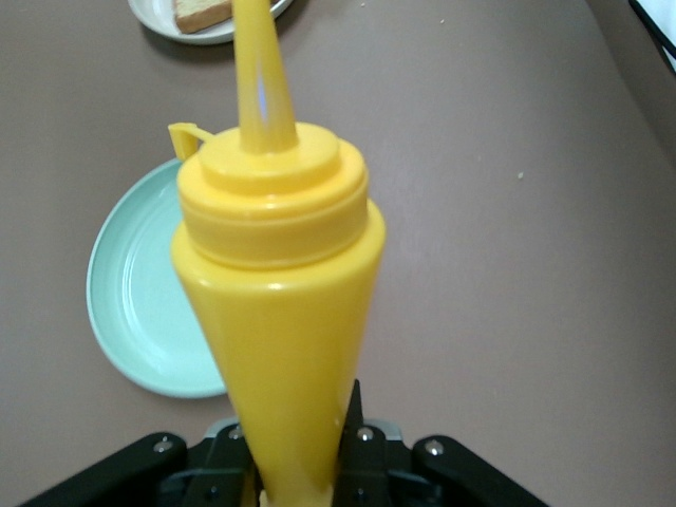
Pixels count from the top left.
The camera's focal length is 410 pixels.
(1) the depth at pixel <281, 435> in cm?
Solution: 9.4 centimetres
(2) depth from camera for pixel <164, 55>
In cm, please.
Solution: 42.5 centimetres
(3) What's the depth of pixel <112, 31> in this frame in cm?
Solution: 44.6 centimetres
(4) Which one is less deep in the scene, pixel <166, 359> or pixel <429, 82>?
Solution: Pixel <166, 359>
(5) What's the depth of pixel <392, 95> in this frame in cm?
Solution: 37.2 centimetres
